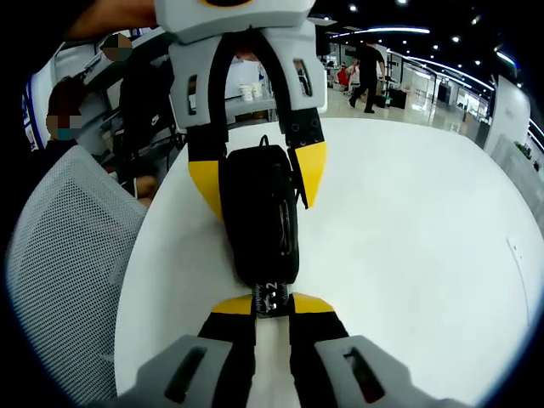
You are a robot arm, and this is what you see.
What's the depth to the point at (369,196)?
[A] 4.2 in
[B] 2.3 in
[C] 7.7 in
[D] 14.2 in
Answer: C
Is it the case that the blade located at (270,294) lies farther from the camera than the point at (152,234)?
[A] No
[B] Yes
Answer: A
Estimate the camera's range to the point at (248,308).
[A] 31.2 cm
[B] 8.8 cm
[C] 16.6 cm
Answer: B
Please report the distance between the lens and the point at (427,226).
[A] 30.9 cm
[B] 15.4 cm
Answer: B
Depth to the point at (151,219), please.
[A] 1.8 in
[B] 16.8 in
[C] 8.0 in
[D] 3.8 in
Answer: C
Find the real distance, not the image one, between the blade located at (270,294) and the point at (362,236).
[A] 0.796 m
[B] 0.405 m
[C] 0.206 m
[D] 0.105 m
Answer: D
